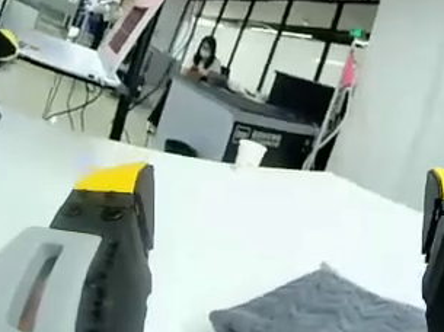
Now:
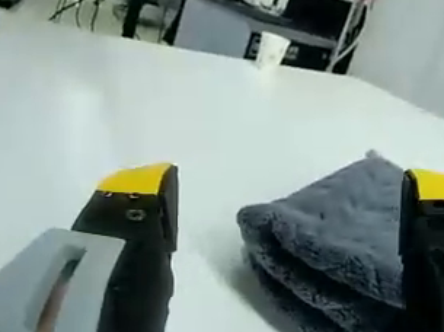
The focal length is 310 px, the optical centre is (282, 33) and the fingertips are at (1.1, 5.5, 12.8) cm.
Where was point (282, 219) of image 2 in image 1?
[241, 320]
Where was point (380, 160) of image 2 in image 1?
[328, 273]
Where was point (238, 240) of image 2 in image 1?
out of view
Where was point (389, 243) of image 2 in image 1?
out of view
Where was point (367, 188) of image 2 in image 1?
[312, 296]
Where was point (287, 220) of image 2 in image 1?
[245, 321]
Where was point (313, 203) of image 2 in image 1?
[266, 308]
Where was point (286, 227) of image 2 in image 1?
[242, 325]
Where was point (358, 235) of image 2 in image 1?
out of view
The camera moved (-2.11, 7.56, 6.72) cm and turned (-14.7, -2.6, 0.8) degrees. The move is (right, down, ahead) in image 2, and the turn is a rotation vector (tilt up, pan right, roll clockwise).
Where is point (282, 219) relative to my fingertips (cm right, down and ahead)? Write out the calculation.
In image 1: (241, 320)
Lens distortion: too large to triangulate
Depth ≈ 15.2 cm
Right of the camera ≈ 0.0 cm
Down from the camera ≈ 10.5 cm
From the fingertips = (right, down, depth) - fingertips = (0.0, 10.5, 15.2) - (1.1, 5.5, 12.8) = (-1.1, 5.0, 2.4) cm
Between the fingers? no
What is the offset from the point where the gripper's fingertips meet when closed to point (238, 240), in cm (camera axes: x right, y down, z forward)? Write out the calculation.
In image 1: out of view, so can't triangulate
Depth ≈ 18.1 cm
Right of the camera ≈ -3.1 cm
Down from the camera ≈ 14.6 cm
From the fingertips = (right, down, depth) - fingertips = (-3.1, 14.6, 18.1) - (1.1, 5.5, 12.8) = (-4.2, 9.1, 5.3) cm
Between the fingers? no
